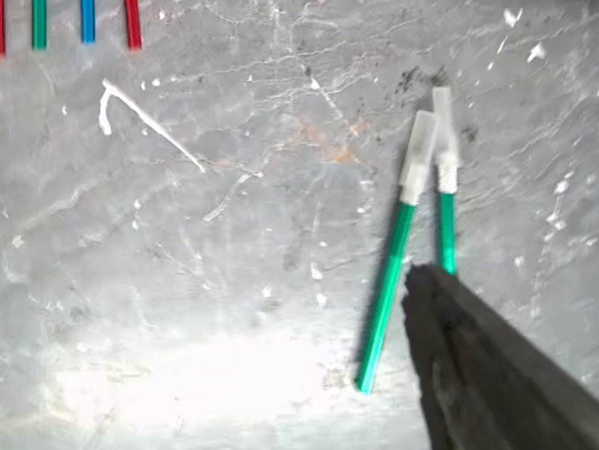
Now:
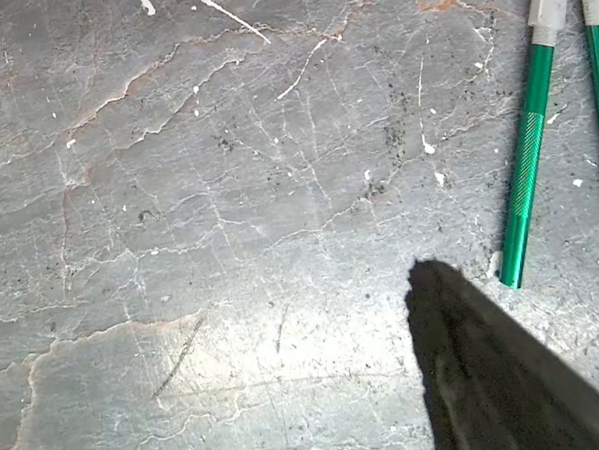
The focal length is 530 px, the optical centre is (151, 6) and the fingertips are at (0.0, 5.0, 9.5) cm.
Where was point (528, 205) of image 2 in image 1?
[382, 327]
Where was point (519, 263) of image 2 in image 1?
[370, 373]
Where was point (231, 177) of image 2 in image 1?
[157, 285]
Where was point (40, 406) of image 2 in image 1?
out of view
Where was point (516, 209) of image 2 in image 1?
[373, 330]
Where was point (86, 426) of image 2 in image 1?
out of view
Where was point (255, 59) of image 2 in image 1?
[190, 184]
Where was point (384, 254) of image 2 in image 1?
[271, 360]
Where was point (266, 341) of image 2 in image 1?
[167, 431]
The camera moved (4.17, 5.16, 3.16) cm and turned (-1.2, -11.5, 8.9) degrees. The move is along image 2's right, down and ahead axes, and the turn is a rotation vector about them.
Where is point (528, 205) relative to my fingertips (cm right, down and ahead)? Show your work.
Match in image 1: (382, 327)
Lens distortion: small, but non-square pixels can throw off triangulation
Estimated depth ≈ 21.5 cm
Right of the camera ≈ 15.3 cm
Down from the camera ≈ 7.6 cm
Offset = (right, down, depth) - fingertips = (15.3, 7.6, 21.5) - (0.0, 5.0, 9.5) = (15.3, 2.6, 12.0) cm
Would closing now pinch that exact spot? no
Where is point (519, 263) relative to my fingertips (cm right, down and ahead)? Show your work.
Match in image 1: (370, 373)
Lens distortion: small, but non-square pixels can throw off triangulation
Estimated depth ≈ 21.4 cm
Right of the camera ≈ 14.9 cm
Down from the camera ≈ 9.8 cm
Offset = (right, down, depth) - fingertips = (14.9, 9.8, 21.4) - (0.0, 5.0, 9.5) = (14.9, 4.8, 11.9) cm
Would closing now pinch that exact spot? no
